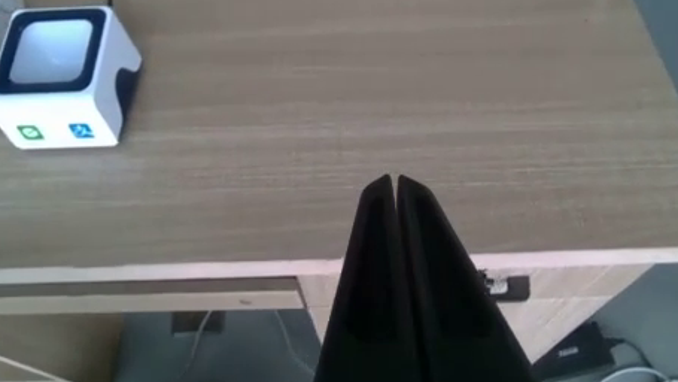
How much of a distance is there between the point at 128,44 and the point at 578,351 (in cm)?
98.9

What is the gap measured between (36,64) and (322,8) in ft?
0.870

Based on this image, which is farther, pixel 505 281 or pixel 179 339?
pixel 179 339

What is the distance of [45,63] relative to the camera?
1.379 feet

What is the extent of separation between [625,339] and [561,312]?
24.75 inches

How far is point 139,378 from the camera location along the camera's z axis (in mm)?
963

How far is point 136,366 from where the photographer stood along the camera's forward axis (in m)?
0.977

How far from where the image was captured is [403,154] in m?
0.396

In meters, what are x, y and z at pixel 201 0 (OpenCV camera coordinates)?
(-0.143, -0.197, 0.514)

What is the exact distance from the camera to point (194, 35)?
0.485 metres

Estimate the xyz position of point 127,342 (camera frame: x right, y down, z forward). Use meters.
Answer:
(-0.447, 0.320, 1.005)

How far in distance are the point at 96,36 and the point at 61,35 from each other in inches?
1.39

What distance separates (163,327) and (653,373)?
40.82 inches

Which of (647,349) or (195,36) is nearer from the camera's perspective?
(195,36)

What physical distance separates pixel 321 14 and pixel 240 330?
721 millimetres

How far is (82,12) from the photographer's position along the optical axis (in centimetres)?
43.7

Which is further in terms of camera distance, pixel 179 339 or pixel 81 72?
pixel 179 339

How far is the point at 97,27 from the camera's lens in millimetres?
430

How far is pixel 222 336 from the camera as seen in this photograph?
1.001 m

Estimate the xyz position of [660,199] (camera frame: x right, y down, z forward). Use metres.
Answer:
(0.250, 0.006, 0.366)

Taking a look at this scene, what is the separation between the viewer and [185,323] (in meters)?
1.022
